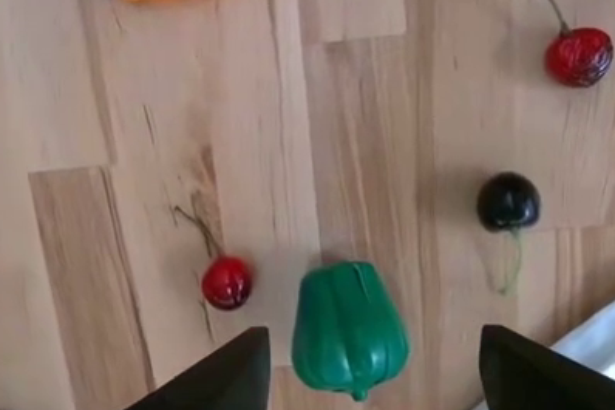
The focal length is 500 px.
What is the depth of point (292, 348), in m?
0.209
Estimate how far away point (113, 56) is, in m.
0.217
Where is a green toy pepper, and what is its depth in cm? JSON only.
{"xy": [349, 330], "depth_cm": 19.3}
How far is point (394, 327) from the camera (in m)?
0.200
